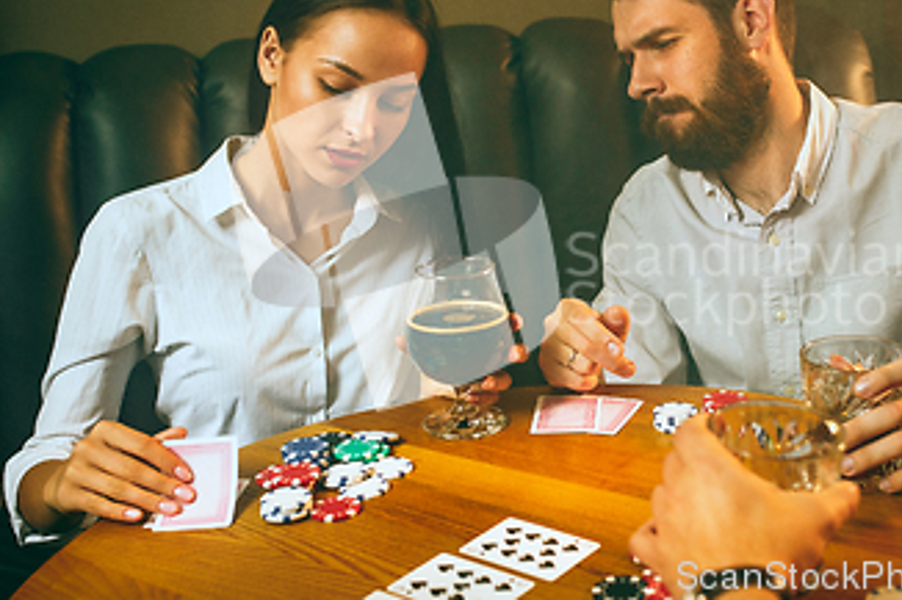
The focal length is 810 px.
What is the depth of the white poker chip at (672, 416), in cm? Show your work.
Edge pixels: (652, 412), (697, 412)
Actual size ~ 6.1 cm
Apparent size = 697 - 652 = 45 px
Depth = focal length * actual size / apparent size = 810 * 6.1 / 45 = 109.8 cm
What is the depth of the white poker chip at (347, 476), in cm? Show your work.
Edge pixels: (324, 480), (371, 471)
Actual size ~ 5.9 cm
Apparent size = sqrt((371 - 324)**2 + (480 - 471)**2) = 48 px
Depth = focal length * actual size / apparent size = 810 * 5.9 / 48 = 99.6 cm
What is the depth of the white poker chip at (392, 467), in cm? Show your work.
Edge pixels: (373, 473), (413, 463)
Actual size ~ 5.1 cm
Apparent size = sqrt((413 - 373)**2 + (473 - 463)**2) = 41 px
Depth = focal length * actual size / apparent size = 810 * 5.1 / 41 = 100.8 cm
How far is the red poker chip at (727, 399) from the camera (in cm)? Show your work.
Edge pixels: (702, 407), (746, 393)
Actual size ~ 6.6 cm
Apparent size = sqrt((746 - 702)**2 + (407 - 393)**2) = 46 px
Depth = focal length * actual size / apparent size = 810 * 6.6 / 46 = 116.2 cm
